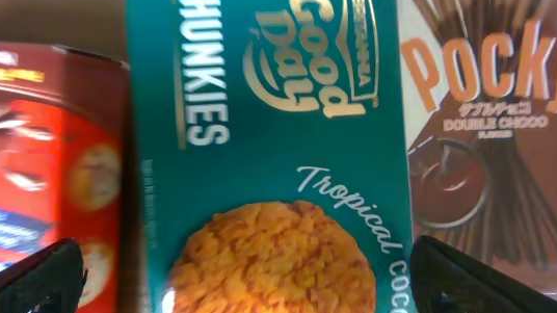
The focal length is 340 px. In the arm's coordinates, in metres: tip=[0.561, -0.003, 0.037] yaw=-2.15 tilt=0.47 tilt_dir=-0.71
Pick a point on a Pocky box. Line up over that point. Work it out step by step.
Pocky box: pixel (494, 110)
Where the gripper would land: (240, 263)
Offset right in the picture: about 0.090 m
Offset up in the picture: about 0.047 m
Picture right, in the arm's axes = (cos(yaw), sin(yaw)) = (cos(-2.15), sin(-2.15)) = (-0.547, -0.837)
Picture up, in the arm's axes = (-sin(yaw), cos(yaw)) = (0.837, -0.547)
Move = offset right * picture right + offset up * picture up = 0.090 * (-0.547, -0.837) + 0.047 * (0.837, -0.547) = (-0.010, -0.101) m
Target = tip + move = (0.561, -0.003) + (-0.010, -0.101) = (0.551, -0.104) m
Distance to move = sqrt((-0.010)^2 + (-0.101)^2) = 0.101 m
Lined up before the move (within 0.02 m)? 0.101 >= 0.02, so no
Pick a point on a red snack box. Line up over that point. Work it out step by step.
Red snack box: pixel (17, 163)
Where the gripper would land: (240, 263)
Offset right in the picture: about -0.061 m
Offset up in the picture: about 0.028 m
Picture right, in the arm's axes = (cos(yaw), sin(yaw)) = (cos(-2.15), sin(-2.15)) = (-0.547, -0.837)
Picture up, in the arm's axes = (-sin(yaw), cos(yaw)) = (0.837, -0.547)
Move = offset right * picture right + offset up * picture up = -0.061 * (-0.547, -0.837) + 0.028 * (0.837, -0.547) = (0.057, 0.036) m
Target = tip + move = (0.561, -0.003) + (0.057, 0.036) = (0.618, 0.033) m
Distance to move = sqrt(0.057^2 + 0.036^2) = 0.067 m
Lined up before the move (within 0.02 m)? 0.067 >= 0.02, so no
